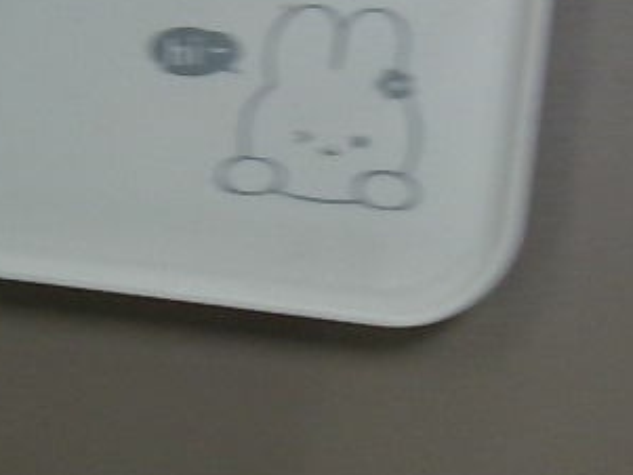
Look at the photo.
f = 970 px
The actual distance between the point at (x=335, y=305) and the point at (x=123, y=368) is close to seven centimetres.
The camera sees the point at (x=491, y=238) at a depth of twenty-nine centimetres.
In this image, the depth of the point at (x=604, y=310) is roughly twenty-nine centimetres.
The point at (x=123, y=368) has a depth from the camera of twenty-nine centimetres.
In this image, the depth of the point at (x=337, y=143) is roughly thirty centimetres.
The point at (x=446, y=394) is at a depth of twenty-nine centimetres.
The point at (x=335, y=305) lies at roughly twenty-eight centimetres from the camera.
